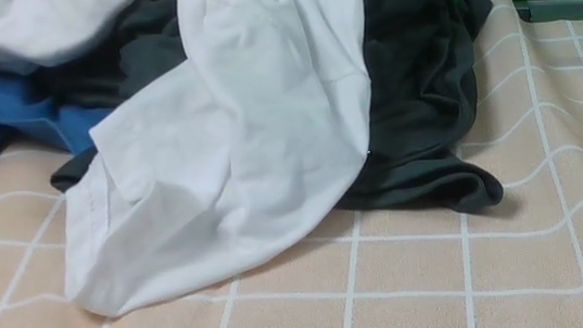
Prompt: Distance from camera to the spot at pixel 561,103 minus distance to the spot at pixel 545,203: what is it? No need to be exact.
Response: The spot at pixel 561,103 sits 7 cm further back.

Prompt: At what distance from the camera does the spot at pixel 300,259 appear? No need to be exact.
Response: I'd say 42 cm.

Prompt: What's the z-distance of the spot at pixel 79,30 from the camera? No need to be exact.
Response: Roughly 52 cm.

